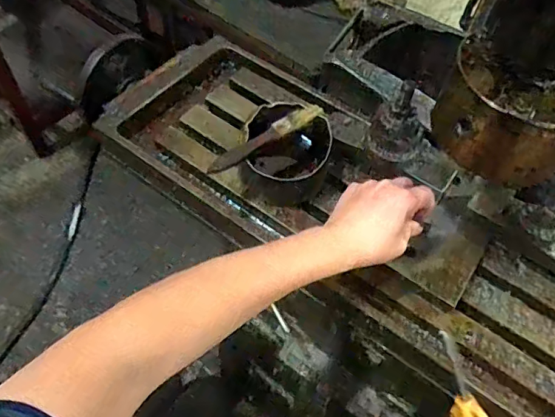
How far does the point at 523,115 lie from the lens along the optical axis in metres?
0.357

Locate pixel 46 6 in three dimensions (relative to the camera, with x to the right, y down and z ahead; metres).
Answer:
(-0.988, -0.861, 2.051)

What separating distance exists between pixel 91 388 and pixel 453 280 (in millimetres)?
364

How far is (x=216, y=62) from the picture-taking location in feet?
2.346

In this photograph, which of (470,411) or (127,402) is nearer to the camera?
(127,402)

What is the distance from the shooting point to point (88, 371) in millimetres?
272

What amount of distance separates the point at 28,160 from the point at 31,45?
692 mm

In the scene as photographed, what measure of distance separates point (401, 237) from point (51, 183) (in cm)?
154.9

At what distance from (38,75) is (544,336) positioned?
7.588 feet

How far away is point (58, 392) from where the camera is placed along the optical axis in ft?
0.847

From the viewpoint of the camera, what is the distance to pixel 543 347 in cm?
48.2

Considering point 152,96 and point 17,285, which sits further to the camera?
point 17,285

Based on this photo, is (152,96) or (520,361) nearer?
(520,361)

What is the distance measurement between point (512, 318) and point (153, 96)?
0.511 metres

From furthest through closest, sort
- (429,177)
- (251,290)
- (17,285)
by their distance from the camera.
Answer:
(17,285), (429,177), (251,290)

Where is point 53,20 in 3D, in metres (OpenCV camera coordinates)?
(-1.006, -0.840, 2.151)

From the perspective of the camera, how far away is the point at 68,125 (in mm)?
1559

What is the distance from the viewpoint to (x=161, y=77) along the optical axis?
2.225 ft

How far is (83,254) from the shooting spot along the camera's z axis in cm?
158.3

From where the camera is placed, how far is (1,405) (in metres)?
0.231

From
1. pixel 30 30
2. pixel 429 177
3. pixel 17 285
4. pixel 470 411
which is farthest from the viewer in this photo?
pixel 30 30

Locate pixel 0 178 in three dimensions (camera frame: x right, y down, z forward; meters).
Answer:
(-0.967, -0.105, 1.674)

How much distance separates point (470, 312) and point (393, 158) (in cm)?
18.0
